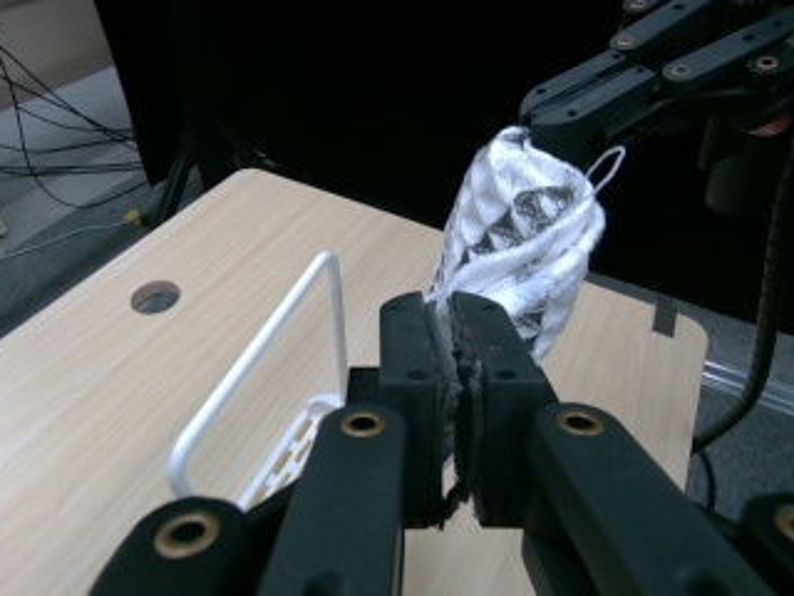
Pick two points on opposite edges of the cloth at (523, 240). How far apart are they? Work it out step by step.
Actual span ≈ 4.2 cm
Edges: (453, 212), (586, 265)
Apparent span = √((586 − 453)² + (265 − 212)²) = 143 px
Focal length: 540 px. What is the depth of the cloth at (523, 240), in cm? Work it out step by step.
Depth = focal length × actual span / apparent span = 540 × 4.2 / 143 = 15.9 cm
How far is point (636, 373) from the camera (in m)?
0.50
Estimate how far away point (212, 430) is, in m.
0.45
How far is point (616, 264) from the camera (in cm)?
126.7
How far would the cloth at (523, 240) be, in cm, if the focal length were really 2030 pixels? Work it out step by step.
Depth = focal length × actual span / apparent span = 2030 × 4.2 / 143 = 59.6 cm
